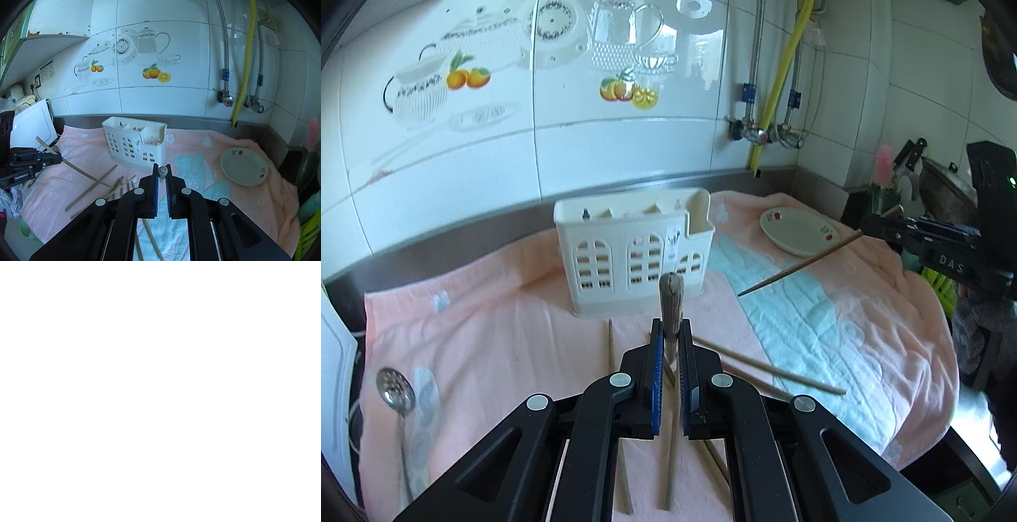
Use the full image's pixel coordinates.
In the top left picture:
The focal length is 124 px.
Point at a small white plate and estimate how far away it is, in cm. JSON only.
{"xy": [243, 168], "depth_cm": 34.1}
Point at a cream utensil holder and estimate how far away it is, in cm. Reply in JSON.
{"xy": [136, 145], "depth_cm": 32.7}
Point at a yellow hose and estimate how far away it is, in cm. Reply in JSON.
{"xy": [241, 96], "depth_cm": 35.6}
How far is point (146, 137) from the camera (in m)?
0.375
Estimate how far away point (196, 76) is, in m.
0.371
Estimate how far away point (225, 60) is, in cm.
29.4
